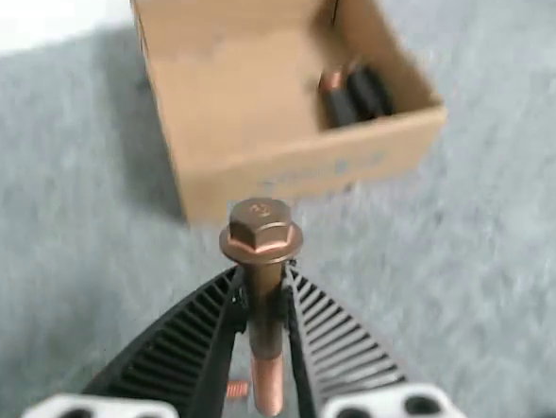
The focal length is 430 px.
Q1. Estimate depth: the point at [507, 104]. Answer in millimeters. Digits only.
A1. 316

Q2. Relative to the point at [218, 323], how far back does the point at [378, 320] sit? Answer in millimeters. Digits only.
A2. 126

Q3. Where along the depth axis is the copper bolt located at [260, 235], counting from the camera? Answer in millimeters. Digits only.
A3. 105

Q4. Compare the depth of the point at [29, 96] and the point at [27, 402]; which is closer to the camera?
A4. point at [27, 402]

Q5. Estimate depth: the point at [9, 314]. Answer in millimeters. Digits only.
A5. 218

Q6. Work out how far the point at [238, 403] is from the camera's viewpoint. Answer in millimeters. Digits only.
A6. 204

Q7. Find the real distance, not the image one, between the copper bolt located at [260, 235] and the point at [218, 323]. Answer in millimeters. Digits only.
A7. 24

Q8. Give an estimate of the distance between the point at [378, 320] and the point at [238, 403]. Answer in millimeters. Digits only.
A8. 84

